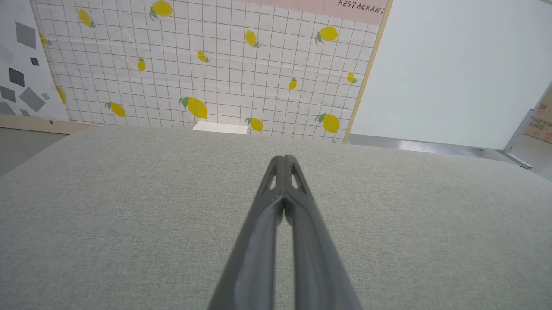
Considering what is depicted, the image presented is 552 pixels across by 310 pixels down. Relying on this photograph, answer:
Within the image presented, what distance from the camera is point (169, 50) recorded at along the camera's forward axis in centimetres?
75.9

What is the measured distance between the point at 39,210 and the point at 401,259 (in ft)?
1.285

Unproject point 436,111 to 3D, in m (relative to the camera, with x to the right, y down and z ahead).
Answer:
(0.848, -0.193, 1.096)

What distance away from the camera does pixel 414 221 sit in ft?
0.880

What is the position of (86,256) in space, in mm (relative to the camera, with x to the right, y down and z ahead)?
(-171, 99, 186)

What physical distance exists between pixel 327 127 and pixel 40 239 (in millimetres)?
884

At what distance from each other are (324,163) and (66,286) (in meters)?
0.334

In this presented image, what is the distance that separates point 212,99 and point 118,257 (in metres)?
0.737

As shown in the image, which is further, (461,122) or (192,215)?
(461,122)

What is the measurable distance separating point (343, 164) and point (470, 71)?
1.121 metres

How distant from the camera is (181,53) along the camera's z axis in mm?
764

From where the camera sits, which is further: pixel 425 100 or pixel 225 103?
pixel 425 100

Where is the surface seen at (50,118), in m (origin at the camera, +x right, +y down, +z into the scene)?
(-0.952, -0.127, 0.867)

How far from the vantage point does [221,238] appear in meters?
0.216

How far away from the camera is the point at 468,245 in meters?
0.249

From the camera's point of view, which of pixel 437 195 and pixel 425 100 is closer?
pixel 437 195

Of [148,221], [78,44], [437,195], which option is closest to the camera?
[148,221]

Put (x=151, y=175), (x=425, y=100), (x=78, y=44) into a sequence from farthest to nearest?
1. (x=425, y=100)
2. (x=78, y=44)
3. (x=151, y=175)

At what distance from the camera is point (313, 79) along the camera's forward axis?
0.822 meters

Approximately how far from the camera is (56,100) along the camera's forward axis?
0.829 m

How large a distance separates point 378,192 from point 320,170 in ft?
0.289

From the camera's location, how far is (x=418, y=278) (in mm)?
202

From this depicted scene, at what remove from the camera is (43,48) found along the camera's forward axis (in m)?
0.728
